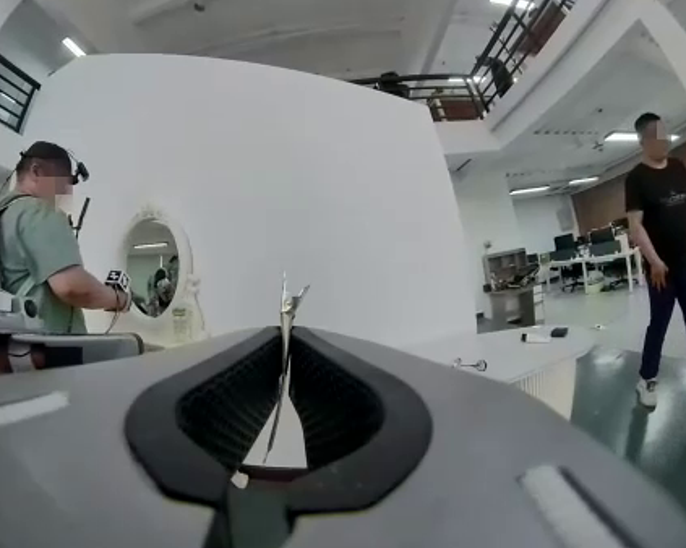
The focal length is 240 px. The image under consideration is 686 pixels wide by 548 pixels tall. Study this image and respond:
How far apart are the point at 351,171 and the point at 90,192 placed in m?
1.860

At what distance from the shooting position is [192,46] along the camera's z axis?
3.127 m

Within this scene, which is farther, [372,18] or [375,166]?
[372,18]

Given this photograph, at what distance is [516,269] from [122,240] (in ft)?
17.355

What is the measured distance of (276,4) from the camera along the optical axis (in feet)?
9.050

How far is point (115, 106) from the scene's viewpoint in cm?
110.1

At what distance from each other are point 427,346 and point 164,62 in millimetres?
2635

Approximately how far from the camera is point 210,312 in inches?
47.01

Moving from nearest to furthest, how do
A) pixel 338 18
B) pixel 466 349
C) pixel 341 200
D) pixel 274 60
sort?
pixel 466 349
pixel 341 200
pixel 338 18
pixel 274 60

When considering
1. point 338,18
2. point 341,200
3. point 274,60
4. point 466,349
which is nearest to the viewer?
point 466,349

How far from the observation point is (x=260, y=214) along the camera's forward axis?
47.31 inches

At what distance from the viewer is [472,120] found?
280.0cm

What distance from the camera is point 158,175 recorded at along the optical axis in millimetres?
1154

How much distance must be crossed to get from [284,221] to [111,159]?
1418 mm

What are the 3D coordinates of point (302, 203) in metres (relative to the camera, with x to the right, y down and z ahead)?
(-0.204, -0.361, 1.213)

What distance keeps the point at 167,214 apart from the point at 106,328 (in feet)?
2.740

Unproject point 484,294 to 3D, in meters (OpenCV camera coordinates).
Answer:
(2.444, 0.418, 4.196)

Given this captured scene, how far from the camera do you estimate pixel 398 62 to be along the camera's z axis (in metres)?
4.555

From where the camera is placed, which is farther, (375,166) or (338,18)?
(338,18)

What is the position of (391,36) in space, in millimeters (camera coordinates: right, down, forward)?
(1393, -5163, 3958)

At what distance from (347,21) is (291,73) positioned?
4.565m

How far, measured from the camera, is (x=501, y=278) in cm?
411.8

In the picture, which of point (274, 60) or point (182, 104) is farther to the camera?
point (274, 60)
